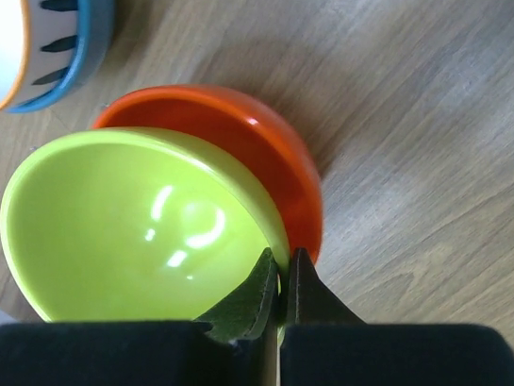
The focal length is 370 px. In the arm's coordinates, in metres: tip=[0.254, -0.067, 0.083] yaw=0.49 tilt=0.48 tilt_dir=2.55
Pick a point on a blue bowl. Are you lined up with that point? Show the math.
Blue bowl: at (95, 51)
Where the gripper would land: (298, 234)
Gap right in the image ≈ -0.096 m
Gap up in the image ≈ 0.075 m
Image right, in the arm's axes = (cos(yaw), sin(yaw)) = (cos(0.49), sin(0.49)) = (0.882, 0.471)
Image up, in the arm's axes = (-sin(yaw), cos(yaw)) = (-0.471, 0.882)
Move = gap right × image right + gap up × image up = -0.096 × (0.882, 0.471) + 0.075 × (-0.471, 0.882) = (-0.120, 0.021) m
Target = tip + move = (0.254, -0.067) + (-0.120, 0.021) = (0.134, -0.046) m
Distance to move = √((-0.120)² + 0.021²) = 0.122 m
Lined up (within 0.02 m)? 0.122 ≥ 0.02, so no
